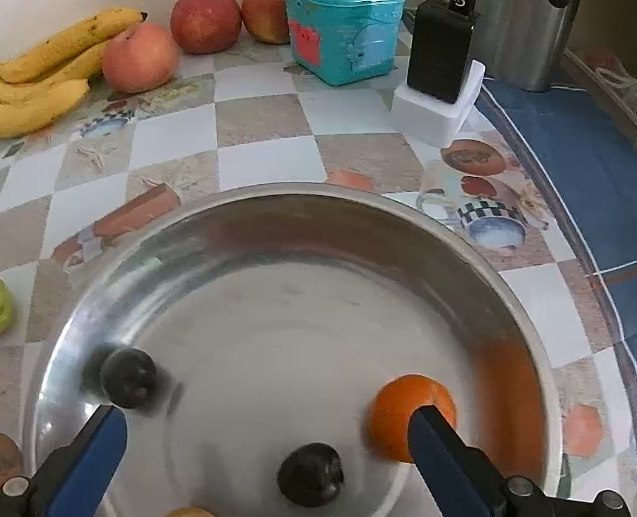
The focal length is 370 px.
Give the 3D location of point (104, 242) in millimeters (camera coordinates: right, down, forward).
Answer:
(-133, -14, 206)

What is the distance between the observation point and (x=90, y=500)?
0.07 meters

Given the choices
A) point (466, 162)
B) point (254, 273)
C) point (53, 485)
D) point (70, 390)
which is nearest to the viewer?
point (53, 485)

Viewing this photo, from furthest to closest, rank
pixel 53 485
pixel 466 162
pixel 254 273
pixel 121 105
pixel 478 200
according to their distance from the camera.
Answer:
pixel 121 105 > pixel 466 162 > pixel 478 200 > pixel 254 273 > pixel 53 485

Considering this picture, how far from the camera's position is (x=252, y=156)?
0.791 ft

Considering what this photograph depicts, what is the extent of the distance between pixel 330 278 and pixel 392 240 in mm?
37

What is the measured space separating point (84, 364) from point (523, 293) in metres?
0.24

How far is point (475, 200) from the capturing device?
226mm

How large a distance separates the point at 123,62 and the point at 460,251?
302 millimetres

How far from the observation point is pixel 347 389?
0.16 meters

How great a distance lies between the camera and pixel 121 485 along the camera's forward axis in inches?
5.17

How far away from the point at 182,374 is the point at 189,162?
0.15m

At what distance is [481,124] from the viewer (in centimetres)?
27.4

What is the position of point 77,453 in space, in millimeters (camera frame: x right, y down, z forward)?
(-58, 47, 67)

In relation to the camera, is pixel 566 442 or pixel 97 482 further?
pixel 566 442

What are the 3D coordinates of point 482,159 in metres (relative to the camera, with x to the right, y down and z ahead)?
(0.122, -0.075, 0.249)

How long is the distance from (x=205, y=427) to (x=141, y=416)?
3.3cm

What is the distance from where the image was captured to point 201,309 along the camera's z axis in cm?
18.0

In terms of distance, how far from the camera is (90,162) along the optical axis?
246 mm

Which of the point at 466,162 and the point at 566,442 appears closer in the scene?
the point at 566,442

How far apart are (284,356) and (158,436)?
0.07 metres

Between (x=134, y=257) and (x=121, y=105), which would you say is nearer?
(x=134, y=257)

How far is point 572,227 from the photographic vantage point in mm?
221
